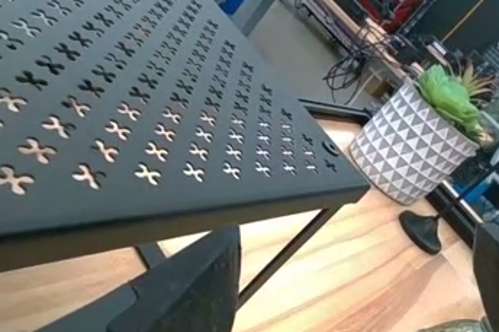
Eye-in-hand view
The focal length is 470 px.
1. the move, not forward, that aims the claw at the mid-table black holder @ (80, 125)?
Move 6.8 cm left and 2.6 cm up.
